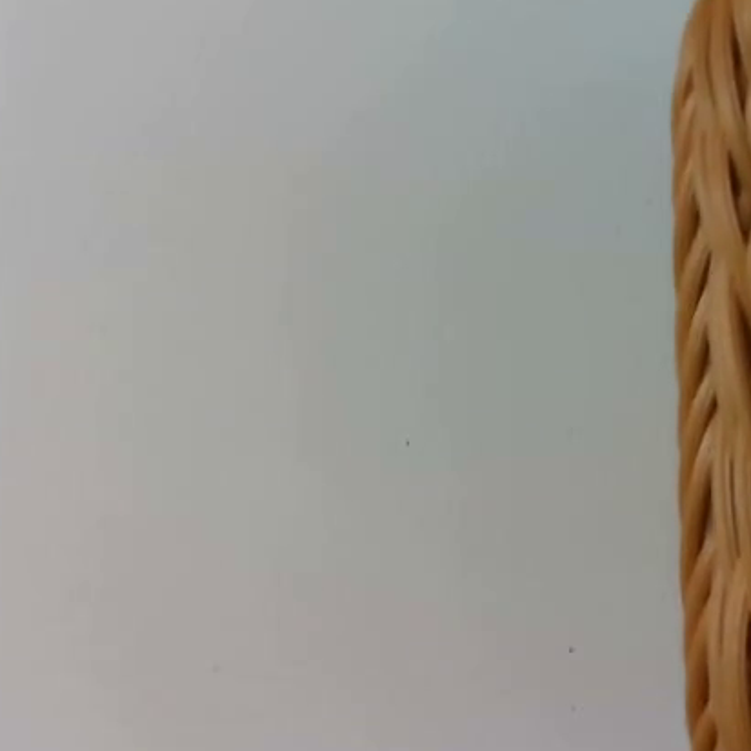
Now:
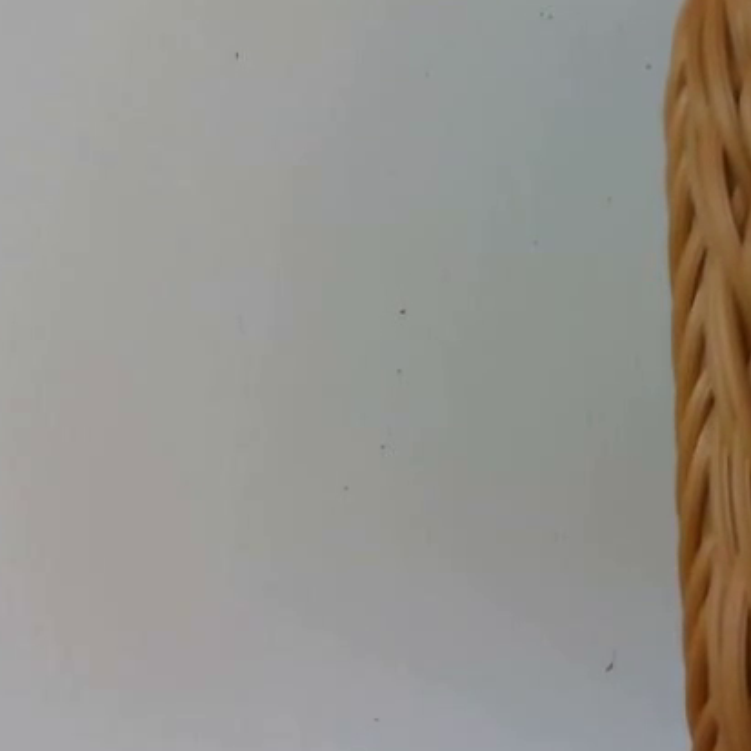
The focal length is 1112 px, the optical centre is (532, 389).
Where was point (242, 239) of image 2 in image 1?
[432, 607]
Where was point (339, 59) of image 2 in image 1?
[503, 433]
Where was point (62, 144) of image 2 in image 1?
[279, 546]
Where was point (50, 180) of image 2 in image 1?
[270, 579]
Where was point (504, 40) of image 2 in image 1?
[645, 393]
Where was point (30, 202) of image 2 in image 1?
[254, 601]
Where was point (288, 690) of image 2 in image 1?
out of view
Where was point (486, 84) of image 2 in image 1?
[633, 434]
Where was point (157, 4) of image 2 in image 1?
[350, 414]
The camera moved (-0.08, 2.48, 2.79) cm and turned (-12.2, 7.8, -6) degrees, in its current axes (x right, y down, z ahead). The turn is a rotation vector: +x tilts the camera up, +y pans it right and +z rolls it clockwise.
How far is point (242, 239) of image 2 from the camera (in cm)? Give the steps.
In image 1: (432, 607)
Lens distortion: small
With the camera's turn undone = (432, 607) rotated by (12.2, -7.8, 6) degrees = (269, 350)
Parallax in y = 350 − 239 = 111 px
Pixels from centre = 350 − 389 = -39 px
Depth = (focal length × move down − pixels from centre × move ahead) ÷ parallax = (1112 × 2.48 − (-39) × 2.79) ÷ 111 = (2757.76 − (-108.81)) ÷ 111 = 2866.57 ÷ 111 = 25.8 cm
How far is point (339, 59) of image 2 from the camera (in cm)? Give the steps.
In image 1: (503, 433)
Lens distortion: small
With the camera's turn undone = (503, 433) rotated by (12.2, -7.8, 6) degrees = (356, 182)
Parallax in y = 182 − 59 = 123 px
Pixels from centre = 182 − 389 = -207 px
Depth = (focal length × move down − pixels from centre × move ahead) ÷ parallax = (1112 × 2.48 − (-207) × 2.79) ÷ 123 = (2757.76 − (-577.53)) ÷ 123 = 3335.29 ÷ 123 = 27.1 cm
